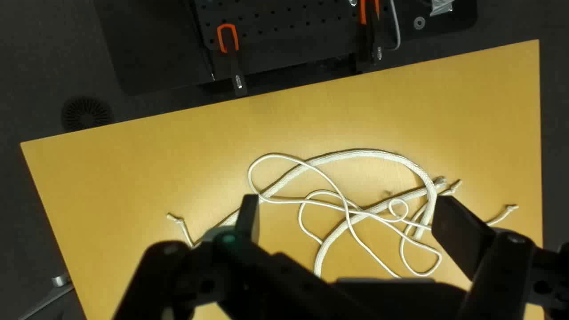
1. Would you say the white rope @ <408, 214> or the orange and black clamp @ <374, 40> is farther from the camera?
the white rope
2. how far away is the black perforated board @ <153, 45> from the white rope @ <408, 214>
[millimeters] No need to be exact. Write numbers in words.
five hundred thirty-nine millimetres
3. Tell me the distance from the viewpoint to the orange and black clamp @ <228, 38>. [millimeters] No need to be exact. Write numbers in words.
five hundred two millimetres
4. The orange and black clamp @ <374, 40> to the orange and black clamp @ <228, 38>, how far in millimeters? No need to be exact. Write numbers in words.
two hundred twenty-eight millimetres
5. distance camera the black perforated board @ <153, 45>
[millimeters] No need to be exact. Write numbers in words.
five hundred six millimetres
